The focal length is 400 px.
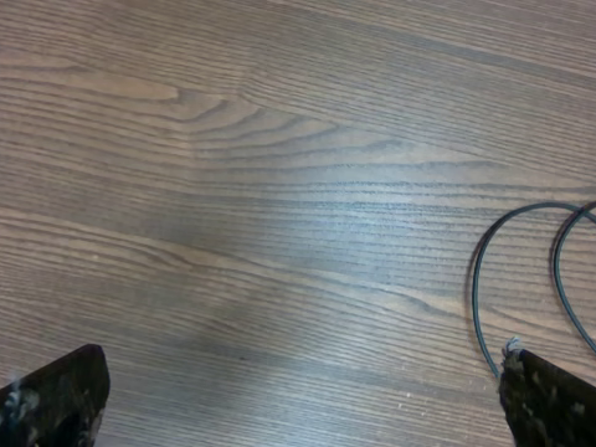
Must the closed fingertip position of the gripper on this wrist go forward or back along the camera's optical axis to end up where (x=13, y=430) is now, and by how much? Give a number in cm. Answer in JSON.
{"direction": "back", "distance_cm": 2.7}

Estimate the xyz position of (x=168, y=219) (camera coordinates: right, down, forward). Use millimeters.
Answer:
(-102, -3, 321)

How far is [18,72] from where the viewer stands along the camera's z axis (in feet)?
1.05

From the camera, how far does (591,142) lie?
343 mm

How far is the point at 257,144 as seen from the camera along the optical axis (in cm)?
32.7

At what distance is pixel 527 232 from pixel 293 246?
7.82 inches

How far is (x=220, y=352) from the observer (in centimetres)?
31.9

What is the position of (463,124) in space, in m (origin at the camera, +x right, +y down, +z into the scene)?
(0.141, -0.084, 0.338)

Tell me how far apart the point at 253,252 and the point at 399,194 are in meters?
0.13

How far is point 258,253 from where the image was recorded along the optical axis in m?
0.32

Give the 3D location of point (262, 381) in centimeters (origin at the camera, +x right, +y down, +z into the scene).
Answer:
(-2.8, 12.6, 32.0)

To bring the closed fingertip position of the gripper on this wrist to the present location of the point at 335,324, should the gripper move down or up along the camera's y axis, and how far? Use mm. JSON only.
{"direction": "down", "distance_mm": 48}

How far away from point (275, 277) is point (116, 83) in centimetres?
20.0

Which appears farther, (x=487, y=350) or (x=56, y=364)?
(x=487, y=350)

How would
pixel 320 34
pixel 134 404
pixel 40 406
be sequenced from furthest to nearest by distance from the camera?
1. pixel 320 34
2. pixel 134 404
3. pixel 40 406

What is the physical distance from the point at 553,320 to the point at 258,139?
29.0 centimetres

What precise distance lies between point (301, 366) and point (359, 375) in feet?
0.16

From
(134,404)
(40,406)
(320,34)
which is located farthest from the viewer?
(320,34)

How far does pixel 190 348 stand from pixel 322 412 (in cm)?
11.7

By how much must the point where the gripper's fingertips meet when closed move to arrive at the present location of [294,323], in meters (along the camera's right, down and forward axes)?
(-0.004, 0.046, 0.228)

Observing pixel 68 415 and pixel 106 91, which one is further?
pixel 106 91

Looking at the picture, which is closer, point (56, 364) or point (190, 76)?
point (56, 364)

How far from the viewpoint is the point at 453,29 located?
1.119ft

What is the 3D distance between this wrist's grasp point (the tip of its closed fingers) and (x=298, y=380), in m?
0.24

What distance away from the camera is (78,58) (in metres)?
0.32

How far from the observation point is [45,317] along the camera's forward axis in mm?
314

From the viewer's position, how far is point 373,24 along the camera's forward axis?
33.7 centimetres
